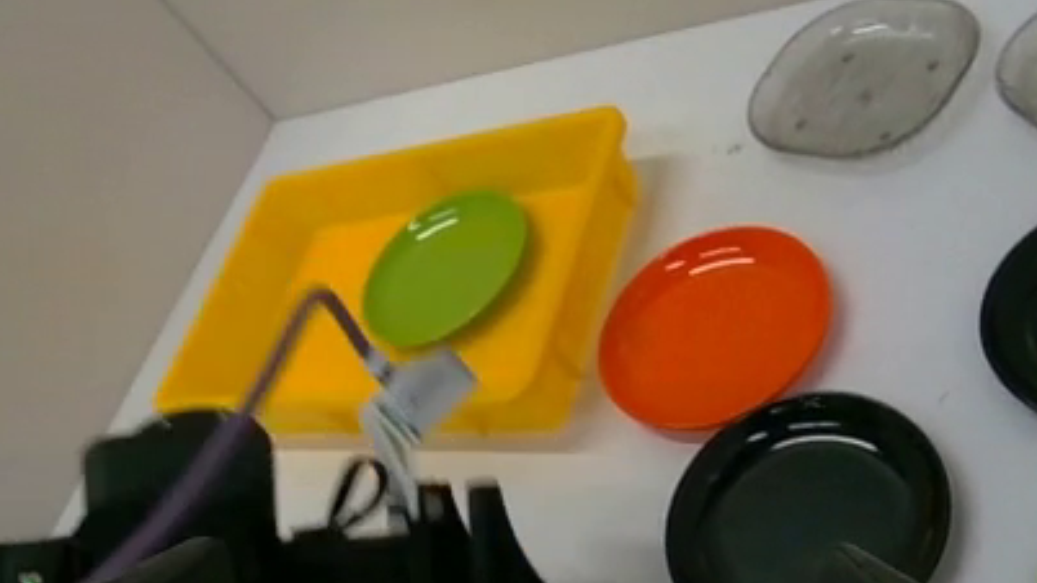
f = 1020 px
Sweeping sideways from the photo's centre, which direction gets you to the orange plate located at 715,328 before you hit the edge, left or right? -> right
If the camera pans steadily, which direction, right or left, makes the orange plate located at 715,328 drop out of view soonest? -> left
